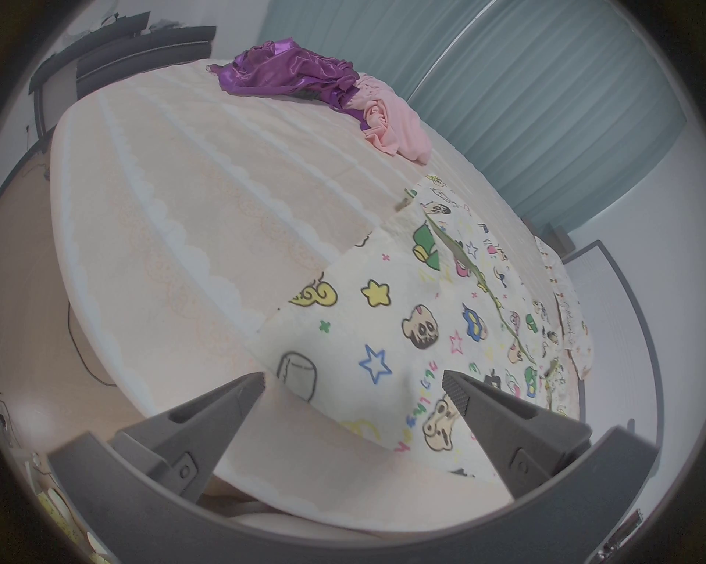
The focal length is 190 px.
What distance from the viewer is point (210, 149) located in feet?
0.457

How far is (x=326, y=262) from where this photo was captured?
14.2cm

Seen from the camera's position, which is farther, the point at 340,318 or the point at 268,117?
the point at 268,117

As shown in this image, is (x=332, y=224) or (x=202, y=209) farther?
(x=332, y=224)

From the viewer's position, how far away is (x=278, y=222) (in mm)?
138

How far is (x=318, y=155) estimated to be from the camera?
211 millimetres

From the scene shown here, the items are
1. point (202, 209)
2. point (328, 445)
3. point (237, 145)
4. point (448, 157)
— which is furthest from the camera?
point (448, 157)

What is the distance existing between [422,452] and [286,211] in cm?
21.5

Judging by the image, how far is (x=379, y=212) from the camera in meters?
0.206

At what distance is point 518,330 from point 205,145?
0.499 meters

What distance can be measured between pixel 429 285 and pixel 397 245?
0.046 meters

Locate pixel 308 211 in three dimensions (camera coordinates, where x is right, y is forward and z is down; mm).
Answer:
(-38, 158, -61)

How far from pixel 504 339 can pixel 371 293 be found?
0.750 ft

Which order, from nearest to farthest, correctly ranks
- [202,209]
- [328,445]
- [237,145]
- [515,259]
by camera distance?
[328,445]
[202,209]
[237,145]
[515,259]

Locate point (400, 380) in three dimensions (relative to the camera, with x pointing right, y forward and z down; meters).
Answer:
(0.034, 0.121, 0.069)

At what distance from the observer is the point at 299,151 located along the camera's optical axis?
198mm

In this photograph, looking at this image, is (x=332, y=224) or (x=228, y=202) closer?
(x=228, y=202)

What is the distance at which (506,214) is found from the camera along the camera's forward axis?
0.689 m

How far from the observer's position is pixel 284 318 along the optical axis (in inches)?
4.31

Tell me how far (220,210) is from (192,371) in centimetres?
10.9

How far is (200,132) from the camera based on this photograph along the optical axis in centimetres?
14.3

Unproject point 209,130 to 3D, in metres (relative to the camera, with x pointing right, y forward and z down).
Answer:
(-0.163, 0.150, -0.175)

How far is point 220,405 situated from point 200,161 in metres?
0.196
